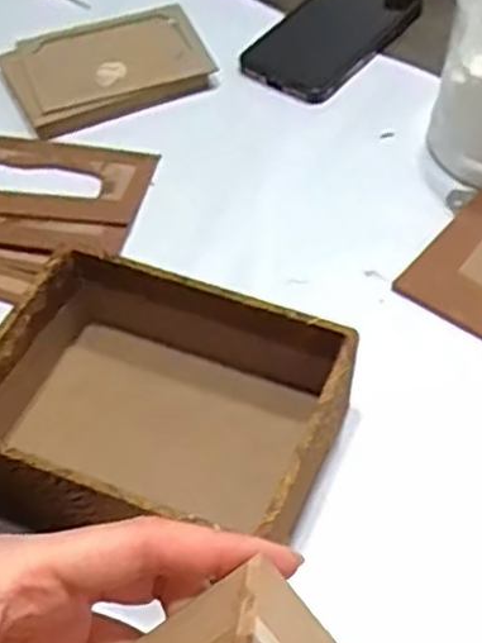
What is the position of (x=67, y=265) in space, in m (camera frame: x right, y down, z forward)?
(-0.099, -0.030, 0.463)

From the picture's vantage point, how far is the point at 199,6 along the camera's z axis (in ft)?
2.37

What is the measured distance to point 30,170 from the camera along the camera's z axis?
2.017 ft

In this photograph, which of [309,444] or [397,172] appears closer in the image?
[309,444]

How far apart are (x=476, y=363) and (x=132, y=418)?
215 mm

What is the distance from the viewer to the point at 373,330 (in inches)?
20.25

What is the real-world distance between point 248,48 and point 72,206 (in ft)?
0.71

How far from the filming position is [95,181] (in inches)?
23.81

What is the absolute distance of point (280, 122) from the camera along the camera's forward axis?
0.65 m

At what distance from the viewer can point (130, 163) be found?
2.043 ft

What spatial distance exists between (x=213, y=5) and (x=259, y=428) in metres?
0.40

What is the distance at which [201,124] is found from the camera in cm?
64.8

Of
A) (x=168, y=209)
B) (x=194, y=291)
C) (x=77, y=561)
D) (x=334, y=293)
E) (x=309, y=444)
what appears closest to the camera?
(x=77, y=561)

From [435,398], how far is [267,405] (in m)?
0.10

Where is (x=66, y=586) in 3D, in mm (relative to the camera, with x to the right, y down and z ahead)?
(-51, 77, 220)

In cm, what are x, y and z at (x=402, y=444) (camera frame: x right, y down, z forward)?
(9.6, 7.4, 46.2)

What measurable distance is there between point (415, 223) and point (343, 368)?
18.8 cm

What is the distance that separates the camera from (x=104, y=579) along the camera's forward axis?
0.23 m

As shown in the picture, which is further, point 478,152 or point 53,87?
point 53,87

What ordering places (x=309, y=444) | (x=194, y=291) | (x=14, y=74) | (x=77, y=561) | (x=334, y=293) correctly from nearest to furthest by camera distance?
(x=77, y=561) < (x=309, y=444) < (x=194, y=291) < (x=334, y=293) < (x=14, y=74)

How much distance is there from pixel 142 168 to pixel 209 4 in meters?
0.19

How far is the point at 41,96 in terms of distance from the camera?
642 millimetres
